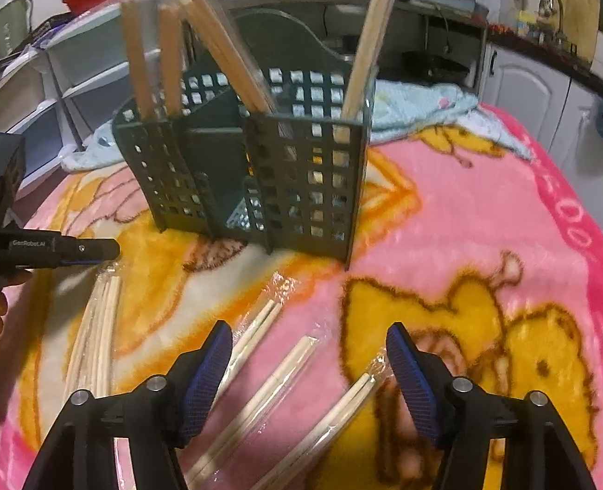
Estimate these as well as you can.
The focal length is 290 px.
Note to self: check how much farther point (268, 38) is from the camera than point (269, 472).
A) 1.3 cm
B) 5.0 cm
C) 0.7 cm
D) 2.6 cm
B
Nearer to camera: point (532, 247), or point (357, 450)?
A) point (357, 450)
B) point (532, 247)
A
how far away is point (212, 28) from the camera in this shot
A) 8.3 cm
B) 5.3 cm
A
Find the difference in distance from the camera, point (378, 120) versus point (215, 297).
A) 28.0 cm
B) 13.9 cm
B
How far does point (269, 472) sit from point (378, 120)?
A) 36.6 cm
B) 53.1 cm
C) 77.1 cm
A
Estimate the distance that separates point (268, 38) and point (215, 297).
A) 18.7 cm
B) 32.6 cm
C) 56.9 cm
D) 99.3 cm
A
